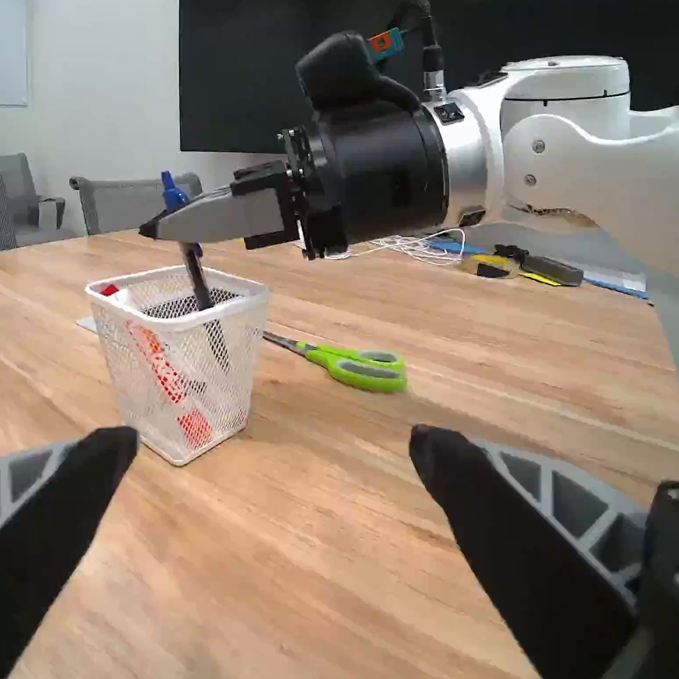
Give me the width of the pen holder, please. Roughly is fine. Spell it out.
Ten centimetres

